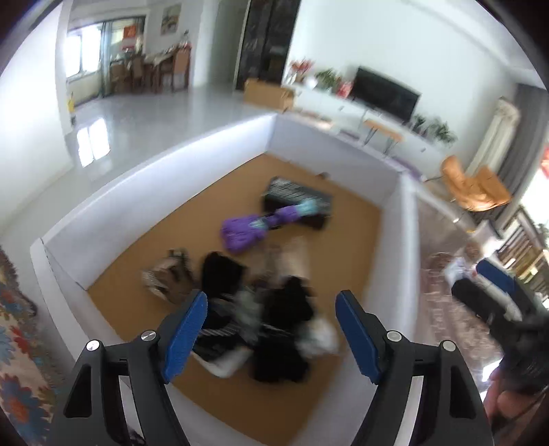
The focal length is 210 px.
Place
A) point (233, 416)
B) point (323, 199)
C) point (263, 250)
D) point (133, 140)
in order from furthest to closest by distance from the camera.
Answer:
1. point (133, 140)
2. point (323, 199)
3. point (263, 250)
4. point (233, 416)

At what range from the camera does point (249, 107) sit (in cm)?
244.5

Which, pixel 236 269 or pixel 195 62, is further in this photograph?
pixel 195 62

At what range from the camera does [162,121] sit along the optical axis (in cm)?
198.0

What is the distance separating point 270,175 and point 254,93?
2.64 m

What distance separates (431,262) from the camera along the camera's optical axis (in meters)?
0.32

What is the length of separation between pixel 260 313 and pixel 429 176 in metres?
2.95

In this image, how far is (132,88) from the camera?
2685 millimetres

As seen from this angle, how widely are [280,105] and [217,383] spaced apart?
9.168 feet

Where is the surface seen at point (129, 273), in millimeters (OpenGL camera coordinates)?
(-167, -43, -212)

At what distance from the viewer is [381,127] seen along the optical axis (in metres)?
1.95

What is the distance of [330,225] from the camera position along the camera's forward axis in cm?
32.4

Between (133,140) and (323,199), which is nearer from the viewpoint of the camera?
(323,199)

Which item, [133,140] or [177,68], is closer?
[133,140]

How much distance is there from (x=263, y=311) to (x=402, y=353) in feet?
0.41

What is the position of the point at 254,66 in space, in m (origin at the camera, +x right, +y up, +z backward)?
(-0.226, 2.572, -2.427)

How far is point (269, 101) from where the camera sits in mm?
2318

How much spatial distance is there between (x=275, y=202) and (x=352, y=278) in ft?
0.50

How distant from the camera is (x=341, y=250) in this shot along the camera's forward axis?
0.965ft

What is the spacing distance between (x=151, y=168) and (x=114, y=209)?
68 millimetres

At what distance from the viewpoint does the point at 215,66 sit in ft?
9.31

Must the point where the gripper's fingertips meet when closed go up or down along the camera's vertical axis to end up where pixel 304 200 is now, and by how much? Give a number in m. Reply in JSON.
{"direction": "up", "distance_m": 0.088}

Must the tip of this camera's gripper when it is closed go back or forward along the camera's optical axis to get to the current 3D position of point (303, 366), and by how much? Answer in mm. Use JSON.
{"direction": "forward", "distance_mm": 33}

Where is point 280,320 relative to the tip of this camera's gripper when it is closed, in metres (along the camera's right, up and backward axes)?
(0.010, -0.035, -0.039)

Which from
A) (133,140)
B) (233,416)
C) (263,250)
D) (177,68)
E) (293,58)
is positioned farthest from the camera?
(177,68)

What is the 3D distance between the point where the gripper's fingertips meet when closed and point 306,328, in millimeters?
63

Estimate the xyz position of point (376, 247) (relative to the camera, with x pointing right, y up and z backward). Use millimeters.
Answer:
(172, -16, -309)
